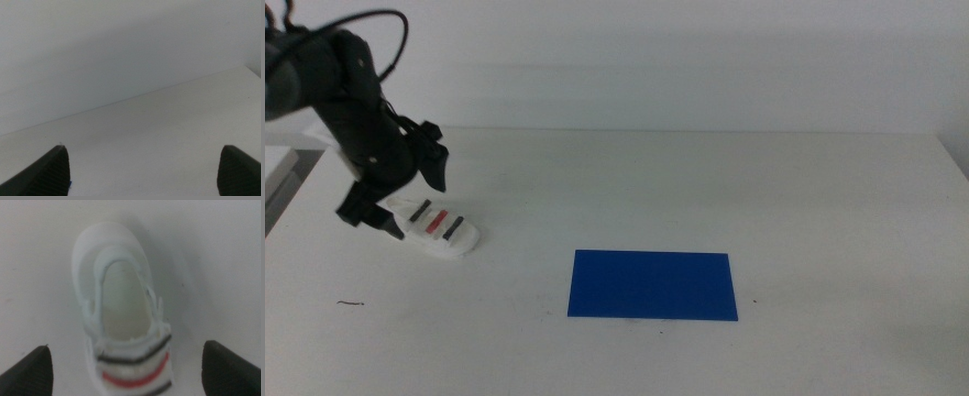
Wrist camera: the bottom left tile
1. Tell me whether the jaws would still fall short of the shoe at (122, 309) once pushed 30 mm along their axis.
Yes
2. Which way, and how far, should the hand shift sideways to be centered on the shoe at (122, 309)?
Left: 3 mm
